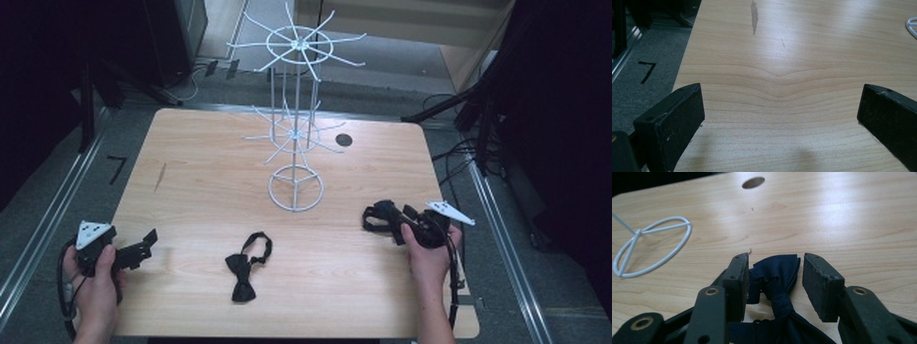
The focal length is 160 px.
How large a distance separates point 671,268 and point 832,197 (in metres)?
0.246

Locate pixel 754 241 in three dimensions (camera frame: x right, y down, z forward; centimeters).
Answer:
(-1.3, -2.1, 20.3)

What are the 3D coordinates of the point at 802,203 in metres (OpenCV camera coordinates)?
(0.057, -0.081, 0.230)

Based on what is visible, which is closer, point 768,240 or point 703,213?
point 768,240

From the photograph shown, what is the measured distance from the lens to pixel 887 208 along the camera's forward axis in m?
0.180

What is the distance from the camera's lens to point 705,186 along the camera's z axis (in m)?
0.378

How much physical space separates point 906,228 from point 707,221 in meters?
0.267

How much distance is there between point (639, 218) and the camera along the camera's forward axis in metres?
0.359

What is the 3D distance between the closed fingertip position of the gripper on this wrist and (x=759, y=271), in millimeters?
36

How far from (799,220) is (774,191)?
0.098m

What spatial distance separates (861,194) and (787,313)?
20.3 centimetres

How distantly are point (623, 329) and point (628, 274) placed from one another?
0.226 meters

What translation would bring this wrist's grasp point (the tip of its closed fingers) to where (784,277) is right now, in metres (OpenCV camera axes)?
(0.008, 0.010, 0.022)

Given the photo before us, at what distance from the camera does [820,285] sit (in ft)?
0.248

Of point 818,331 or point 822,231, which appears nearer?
point 818,331

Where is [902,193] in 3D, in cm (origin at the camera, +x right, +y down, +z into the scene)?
(17.0, -7.9, 19.0)

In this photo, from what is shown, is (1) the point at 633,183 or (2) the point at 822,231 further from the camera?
(1) the point at 633,183

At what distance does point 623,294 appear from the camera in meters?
0.203

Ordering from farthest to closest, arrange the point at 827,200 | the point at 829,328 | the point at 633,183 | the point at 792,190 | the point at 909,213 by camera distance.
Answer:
the point at 633,183
the point at 792,190
the point at 827,200
the point at 909,213
the point at 829,328

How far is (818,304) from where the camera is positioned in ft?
0.259

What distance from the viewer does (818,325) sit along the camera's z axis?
0.122 metres

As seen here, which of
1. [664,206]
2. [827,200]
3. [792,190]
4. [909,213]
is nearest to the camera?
[909,213]

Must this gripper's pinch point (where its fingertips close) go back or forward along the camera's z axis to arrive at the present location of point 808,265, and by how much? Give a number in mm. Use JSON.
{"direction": "back", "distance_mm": 21}

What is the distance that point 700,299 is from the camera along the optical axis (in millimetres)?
64

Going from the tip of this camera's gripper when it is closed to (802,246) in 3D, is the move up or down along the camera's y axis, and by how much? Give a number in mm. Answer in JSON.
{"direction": "up", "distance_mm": 20}

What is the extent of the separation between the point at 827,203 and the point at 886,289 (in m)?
0.134

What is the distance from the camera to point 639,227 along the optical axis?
326 millimetres
